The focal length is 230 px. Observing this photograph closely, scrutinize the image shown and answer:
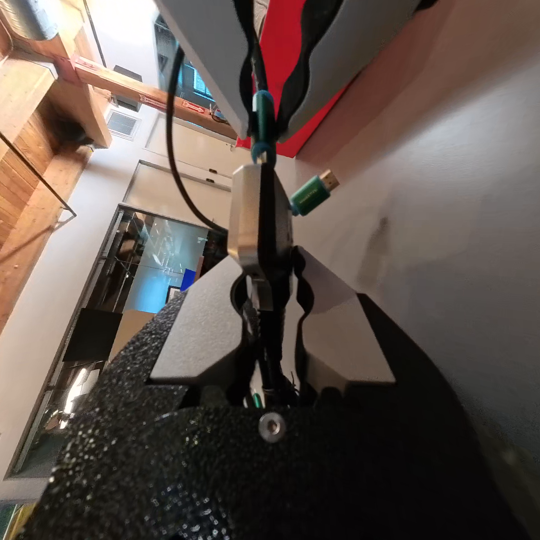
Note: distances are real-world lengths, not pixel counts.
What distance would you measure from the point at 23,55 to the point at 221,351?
4.542 meters

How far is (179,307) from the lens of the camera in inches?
3.41

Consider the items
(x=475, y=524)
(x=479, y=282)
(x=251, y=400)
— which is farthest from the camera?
(x=251, y=400)

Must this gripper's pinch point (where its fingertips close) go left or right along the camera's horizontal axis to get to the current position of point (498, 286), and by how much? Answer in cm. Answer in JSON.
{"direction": "right", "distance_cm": 8.4}

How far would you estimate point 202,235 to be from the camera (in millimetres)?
4172

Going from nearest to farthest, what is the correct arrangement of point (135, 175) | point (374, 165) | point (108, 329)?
point (374, 165)
point (108, 329)
point (135, 175)

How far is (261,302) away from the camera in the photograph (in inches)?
4.41

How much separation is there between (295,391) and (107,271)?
4.260 meters

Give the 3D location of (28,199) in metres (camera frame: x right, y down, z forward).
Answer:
(-3.495, -1.014, 3.275)

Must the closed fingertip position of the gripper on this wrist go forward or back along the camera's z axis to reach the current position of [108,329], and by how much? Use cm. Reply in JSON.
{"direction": "forward", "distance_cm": 123.2}

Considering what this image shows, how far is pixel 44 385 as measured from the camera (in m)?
2.875

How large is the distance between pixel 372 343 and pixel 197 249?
4.235m

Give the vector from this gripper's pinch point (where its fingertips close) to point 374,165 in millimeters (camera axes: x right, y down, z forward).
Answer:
(79, -64, 21)

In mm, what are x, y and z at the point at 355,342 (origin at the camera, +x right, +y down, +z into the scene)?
(28, 23, 73)

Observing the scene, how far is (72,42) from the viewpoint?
8.874 ft

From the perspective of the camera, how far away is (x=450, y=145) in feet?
0.380

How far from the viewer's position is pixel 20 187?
10.186ft

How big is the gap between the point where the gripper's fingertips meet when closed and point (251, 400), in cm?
9.4

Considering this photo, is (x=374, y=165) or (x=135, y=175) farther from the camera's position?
(x=135, y=175)

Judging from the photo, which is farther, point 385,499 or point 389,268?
point 389,268

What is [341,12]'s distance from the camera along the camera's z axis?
5.5cm

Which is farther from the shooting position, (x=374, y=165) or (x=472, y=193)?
(x=374, y=165)

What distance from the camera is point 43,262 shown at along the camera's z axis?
10.536ft

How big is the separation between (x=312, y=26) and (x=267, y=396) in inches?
5.55

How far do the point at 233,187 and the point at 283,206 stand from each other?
0.085 ft

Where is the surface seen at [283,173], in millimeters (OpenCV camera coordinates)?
(28, -194, 454)

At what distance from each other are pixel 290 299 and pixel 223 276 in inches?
6.87
